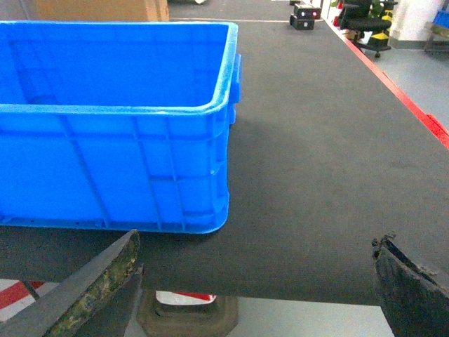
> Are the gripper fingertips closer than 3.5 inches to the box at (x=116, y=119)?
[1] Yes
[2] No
[2]
